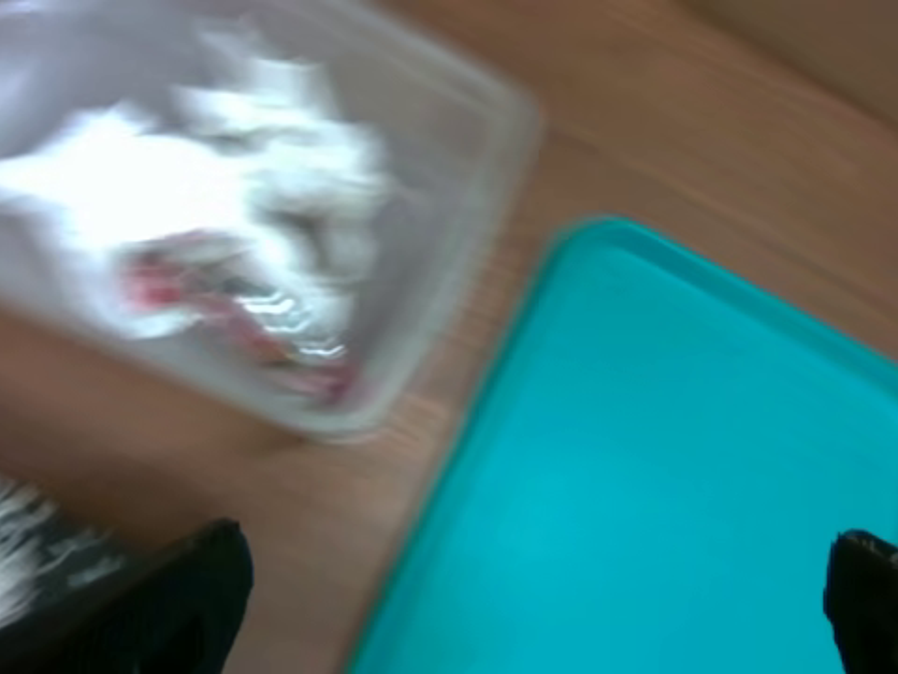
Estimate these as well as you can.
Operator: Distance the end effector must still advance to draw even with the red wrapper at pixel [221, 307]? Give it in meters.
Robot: Still 0.198 m.
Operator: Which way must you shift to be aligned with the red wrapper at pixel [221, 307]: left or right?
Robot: Left, judging by the image.
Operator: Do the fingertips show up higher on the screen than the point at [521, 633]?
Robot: Yes.
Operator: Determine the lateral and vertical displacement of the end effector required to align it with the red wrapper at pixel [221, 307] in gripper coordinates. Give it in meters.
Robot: Shift 0.154 m to the left and 0.043 m down.
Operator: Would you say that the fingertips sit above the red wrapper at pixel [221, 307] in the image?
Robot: No.
